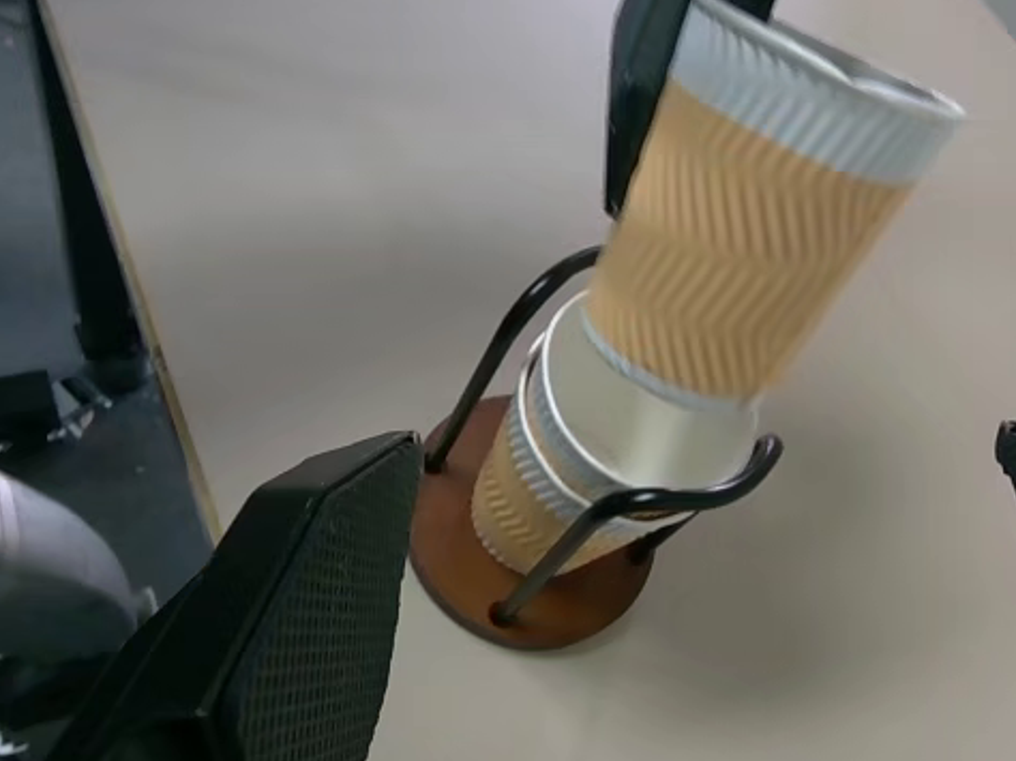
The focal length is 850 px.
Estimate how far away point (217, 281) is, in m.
0.34
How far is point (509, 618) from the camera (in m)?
0.30
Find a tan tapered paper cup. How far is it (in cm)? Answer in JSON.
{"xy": [789, 148], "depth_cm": 17.6}
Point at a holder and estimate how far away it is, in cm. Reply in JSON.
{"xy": [494, 599], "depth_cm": 31.1}
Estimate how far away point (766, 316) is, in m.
0.21
